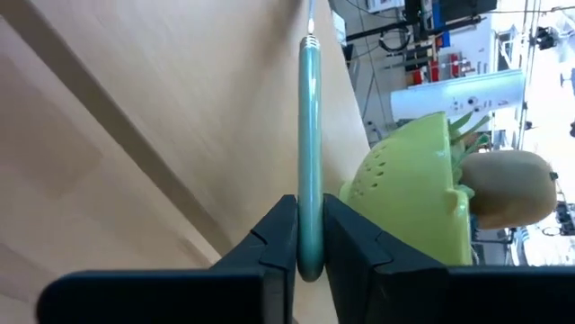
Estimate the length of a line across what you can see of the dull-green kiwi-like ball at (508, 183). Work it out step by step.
Physical size ≈ 4.6 cm
Edges: (506, 150), (512, 226)
Size in pixels = √((512 − 506)² + (226 − 150)²) = 76 px
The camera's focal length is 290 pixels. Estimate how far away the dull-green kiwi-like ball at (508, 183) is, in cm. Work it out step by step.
Depth = focal length × physical size ÷ size in pixels = 290 × 4.6 ÷ 76 = 17.6 cm
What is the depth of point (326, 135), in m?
0.19
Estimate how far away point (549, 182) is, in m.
0.17
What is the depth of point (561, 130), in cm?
392.9
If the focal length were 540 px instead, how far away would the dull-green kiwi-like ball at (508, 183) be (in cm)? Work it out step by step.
Depth = focal length × physical size ÷ size in pixels = 540 × 4.6 ÷ 76 = 32.7 cm
